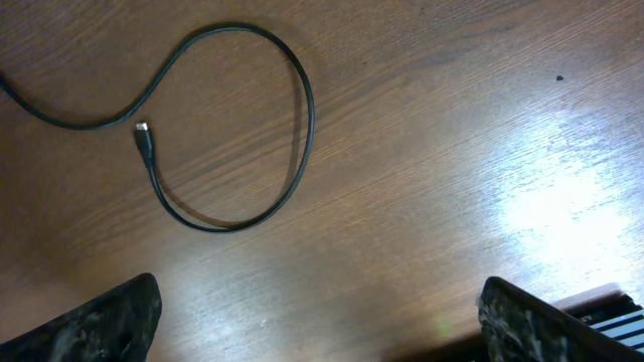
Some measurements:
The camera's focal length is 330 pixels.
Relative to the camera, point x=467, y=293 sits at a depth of 36.6 cm.
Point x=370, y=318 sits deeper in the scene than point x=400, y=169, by 6.7 cm.
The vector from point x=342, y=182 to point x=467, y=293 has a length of 19.4 cm.
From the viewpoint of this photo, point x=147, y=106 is 31.5 cm away.
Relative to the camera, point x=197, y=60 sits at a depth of 29.7 cm.
